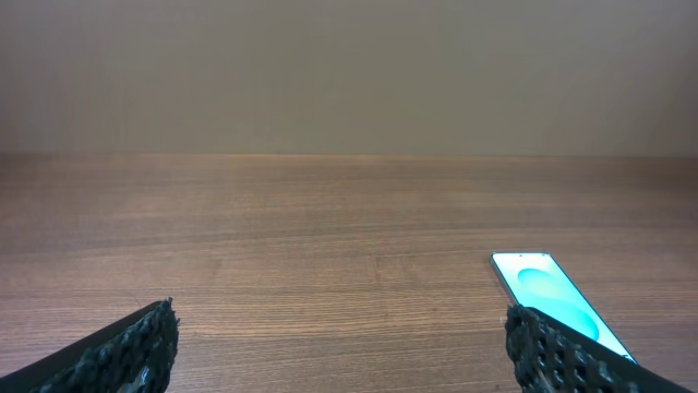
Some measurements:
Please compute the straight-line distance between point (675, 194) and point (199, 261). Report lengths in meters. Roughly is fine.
0.71 m

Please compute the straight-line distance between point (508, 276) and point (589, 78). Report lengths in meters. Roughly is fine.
0.46 m

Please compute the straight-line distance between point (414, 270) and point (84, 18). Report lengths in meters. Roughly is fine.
0.57 m

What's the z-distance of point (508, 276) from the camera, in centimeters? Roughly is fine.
36 cm

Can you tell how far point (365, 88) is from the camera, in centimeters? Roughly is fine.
58 cm

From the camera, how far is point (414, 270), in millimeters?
376 mm

